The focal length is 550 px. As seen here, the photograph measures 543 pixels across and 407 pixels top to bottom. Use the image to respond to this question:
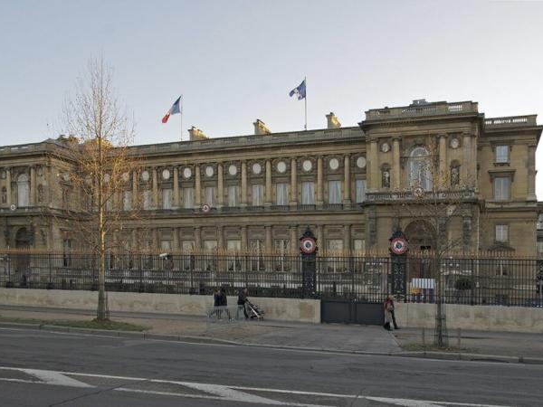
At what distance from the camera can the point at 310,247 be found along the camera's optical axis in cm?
2577

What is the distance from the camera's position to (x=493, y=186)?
190ft

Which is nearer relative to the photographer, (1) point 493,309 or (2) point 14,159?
(1) point 493,309

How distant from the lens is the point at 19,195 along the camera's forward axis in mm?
68642

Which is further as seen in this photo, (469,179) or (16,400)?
(469,179)

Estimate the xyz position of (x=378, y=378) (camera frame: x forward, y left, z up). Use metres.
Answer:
(12.92, -2.50, -4.09)

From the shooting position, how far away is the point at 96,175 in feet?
77.5

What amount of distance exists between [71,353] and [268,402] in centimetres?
775

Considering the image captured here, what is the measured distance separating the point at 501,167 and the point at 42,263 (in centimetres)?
4620

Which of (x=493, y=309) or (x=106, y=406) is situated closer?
(x=106, y=406)

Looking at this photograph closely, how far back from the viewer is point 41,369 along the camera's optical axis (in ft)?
41.8

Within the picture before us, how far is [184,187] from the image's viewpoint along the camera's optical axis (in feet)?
226

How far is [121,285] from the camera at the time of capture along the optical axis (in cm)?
2913

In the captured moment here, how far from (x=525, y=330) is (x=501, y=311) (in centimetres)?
114

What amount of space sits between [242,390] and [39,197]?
60.8 meters

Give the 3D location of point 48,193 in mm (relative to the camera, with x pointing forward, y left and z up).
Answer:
(63686, 26178, 1220)

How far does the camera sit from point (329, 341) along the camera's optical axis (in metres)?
19.5

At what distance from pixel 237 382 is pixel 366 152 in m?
46.9

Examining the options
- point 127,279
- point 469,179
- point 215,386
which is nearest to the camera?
point 215,386

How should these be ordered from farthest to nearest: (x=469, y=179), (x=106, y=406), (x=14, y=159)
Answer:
(x=14, y=159)
(x=469, y=179)
(x=106, y=406)

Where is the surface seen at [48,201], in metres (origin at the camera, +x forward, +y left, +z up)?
(63.69, 26.18, 0.26)

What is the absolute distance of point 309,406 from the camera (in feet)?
32.5

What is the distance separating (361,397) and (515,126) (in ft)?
174
